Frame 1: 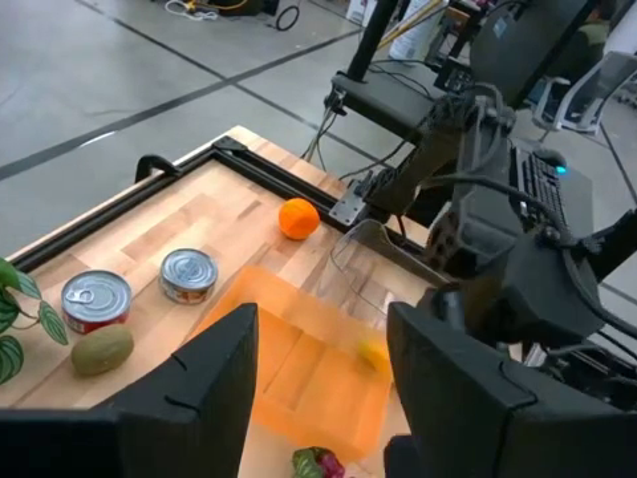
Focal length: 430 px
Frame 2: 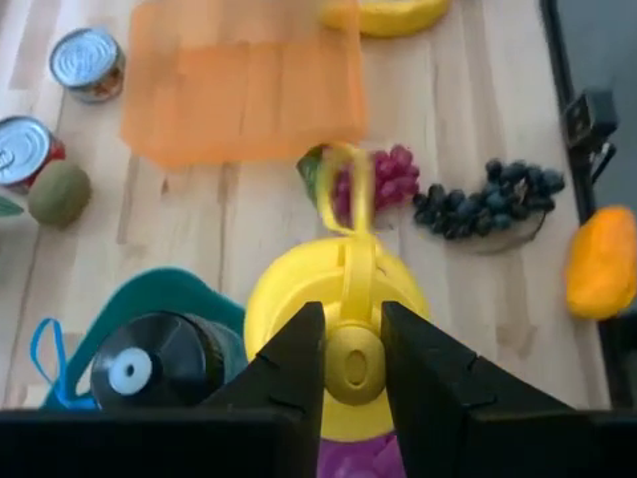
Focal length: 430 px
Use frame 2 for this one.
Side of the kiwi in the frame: left.
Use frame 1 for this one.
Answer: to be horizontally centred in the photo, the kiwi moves right.
